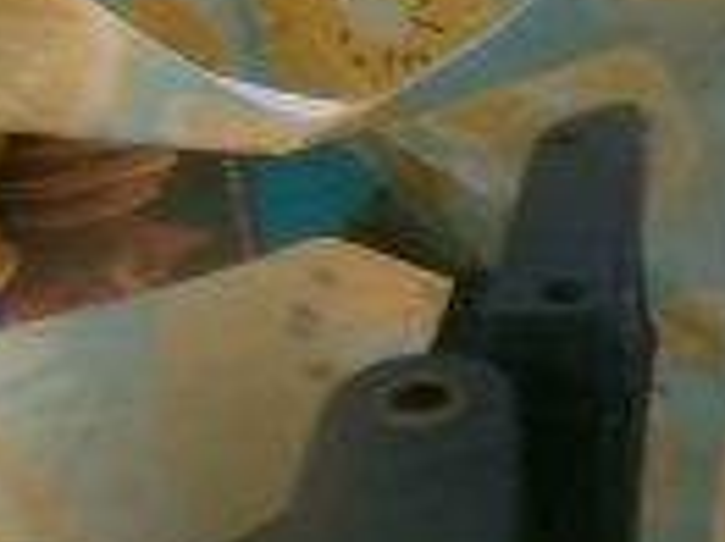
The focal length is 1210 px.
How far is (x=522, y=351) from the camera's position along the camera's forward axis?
0.075m

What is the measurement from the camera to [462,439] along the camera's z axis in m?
0.067

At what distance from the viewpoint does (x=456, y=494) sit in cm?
6.3

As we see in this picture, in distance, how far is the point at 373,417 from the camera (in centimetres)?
7.1

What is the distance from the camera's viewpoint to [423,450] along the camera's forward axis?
0.067 meters

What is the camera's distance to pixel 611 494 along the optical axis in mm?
77
